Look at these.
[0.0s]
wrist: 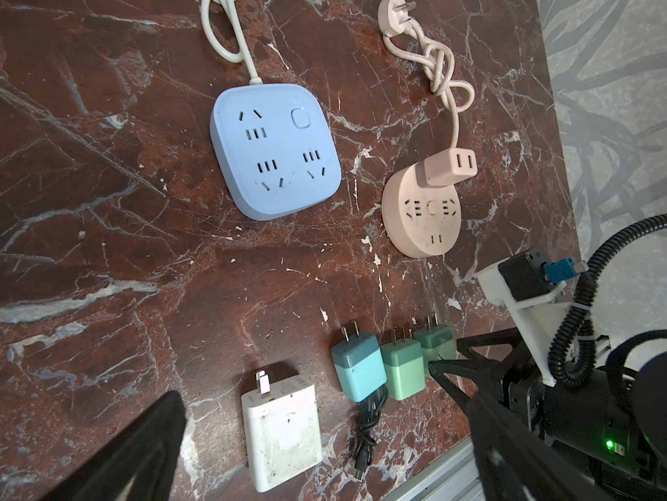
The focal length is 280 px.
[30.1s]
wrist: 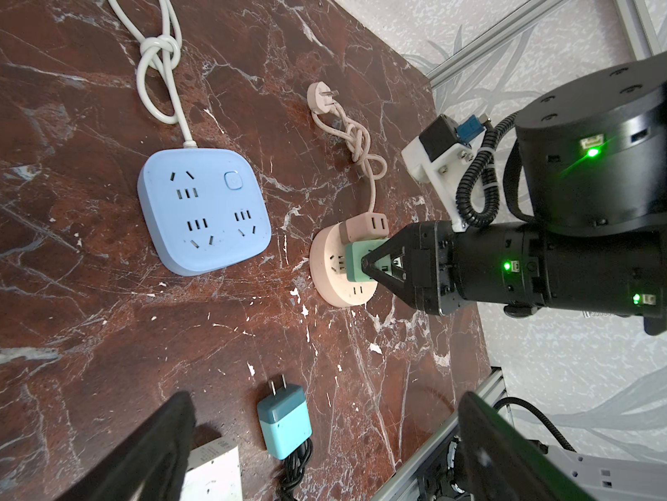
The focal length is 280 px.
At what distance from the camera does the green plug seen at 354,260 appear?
about 30.8 centimeters
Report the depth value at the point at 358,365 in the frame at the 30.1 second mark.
about 36.8 centimeters
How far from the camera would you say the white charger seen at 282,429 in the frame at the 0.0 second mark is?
about 20.8 centimeters
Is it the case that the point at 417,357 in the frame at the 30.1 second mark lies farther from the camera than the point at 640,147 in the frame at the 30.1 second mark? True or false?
true
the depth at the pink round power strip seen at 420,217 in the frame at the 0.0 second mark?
about 30.7 centimeters
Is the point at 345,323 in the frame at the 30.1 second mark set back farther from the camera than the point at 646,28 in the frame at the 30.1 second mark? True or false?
false
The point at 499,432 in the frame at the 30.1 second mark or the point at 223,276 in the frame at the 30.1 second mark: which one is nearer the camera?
the point at 499,432 in the frame at the 30.1 second mark
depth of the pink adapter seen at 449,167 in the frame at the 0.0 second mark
about 27.3 centimeters
